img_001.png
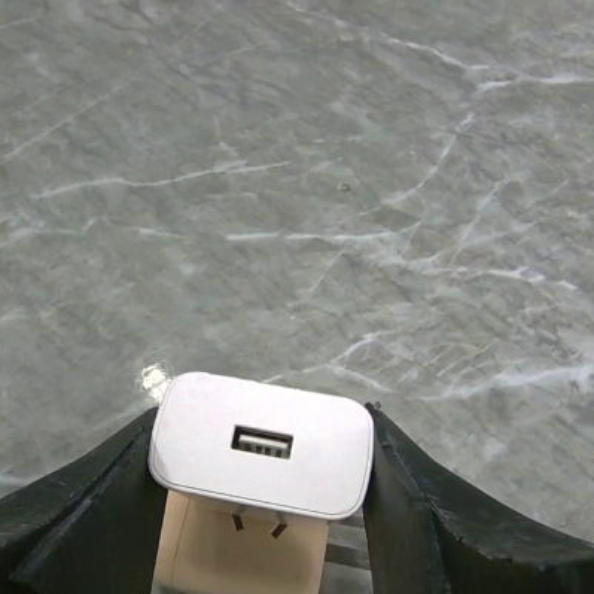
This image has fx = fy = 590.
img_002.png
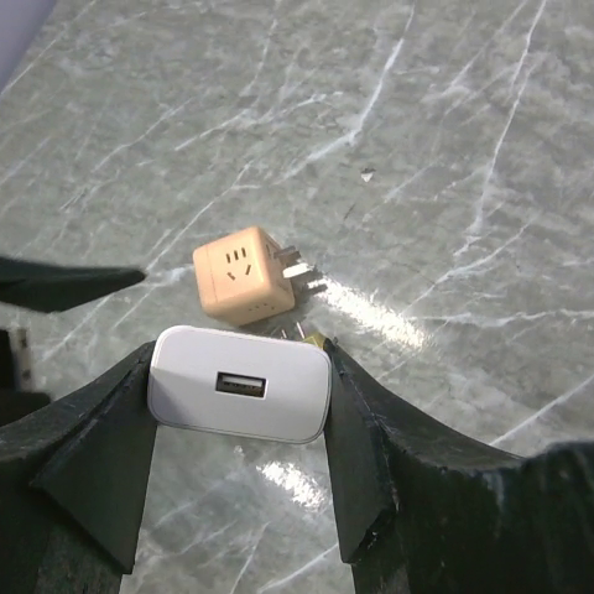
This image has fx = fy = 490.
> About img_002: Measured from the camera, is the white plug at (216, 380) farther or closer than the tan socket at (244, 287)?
closer
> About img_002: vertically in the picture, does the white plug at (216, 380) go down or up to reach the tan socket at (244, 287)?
up
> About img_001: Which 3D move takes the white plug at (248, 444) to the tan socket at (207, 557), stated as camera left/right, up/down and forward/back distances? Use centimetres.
1.5 centimeters left, 4.1 centimeters down, 4.8 centimeters forward
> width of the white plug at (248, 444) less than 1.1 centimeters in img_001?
no
